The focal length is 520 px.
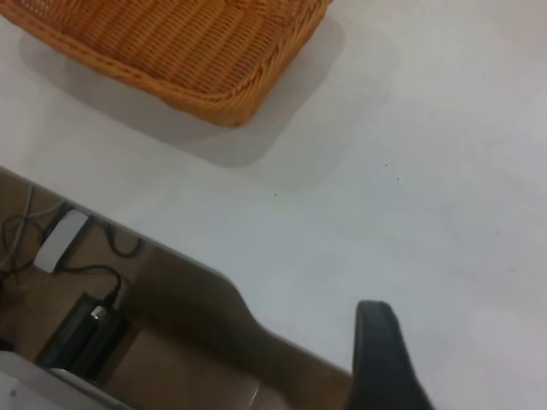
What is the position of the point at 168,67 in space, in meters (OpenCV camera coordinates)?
(-0.094, -0.132, 0.488)

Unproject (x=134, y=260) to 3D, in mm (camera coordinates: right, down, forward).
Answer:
(-311, 120, 1205)

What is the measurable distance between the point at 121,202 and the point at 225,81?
145mm

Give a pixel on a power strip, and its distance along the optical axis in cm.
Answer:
(60, 238), 122.8 cm

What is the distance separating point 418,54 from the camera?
504mm

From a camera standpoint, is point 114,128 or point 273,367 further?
point 273,367

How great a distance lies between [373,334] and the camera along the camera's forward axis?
4.15 inches

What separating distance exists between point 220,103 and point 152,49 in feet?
0.516

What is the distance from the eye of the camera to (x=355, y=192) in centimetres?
44.9

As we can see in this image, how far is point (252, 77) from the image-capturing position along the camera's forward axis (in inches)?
15.28

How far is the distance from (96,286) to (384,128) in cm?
91.1

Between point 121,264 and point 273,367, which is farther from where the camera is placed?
point 121,264

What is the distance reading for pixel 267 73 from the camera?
393 millimetres

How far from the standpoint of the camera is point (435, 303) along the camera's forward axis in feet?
1.341

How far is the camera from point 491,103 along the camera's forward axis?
479mm

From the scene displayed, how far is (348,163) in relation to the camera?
0.461 m

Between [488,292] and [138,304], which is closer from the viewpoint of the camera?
[488,292]

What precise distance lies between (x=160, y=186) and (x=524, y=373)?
1.068 ft
